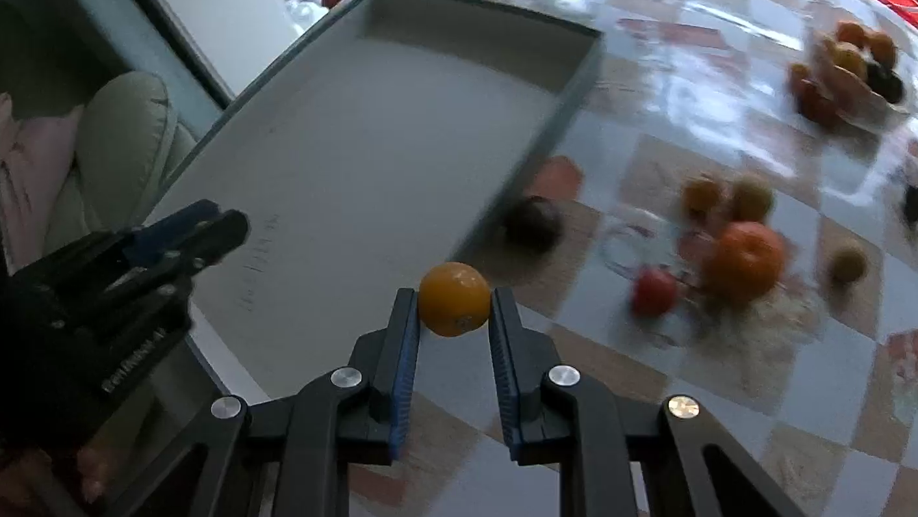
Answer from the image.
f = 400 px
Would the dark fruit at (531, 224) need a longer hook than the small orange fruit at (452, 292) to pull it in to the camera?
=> Yes.
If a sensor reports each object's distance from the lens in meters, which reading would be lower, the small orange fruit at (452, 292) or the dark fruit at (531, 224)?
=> The small orange fruit.
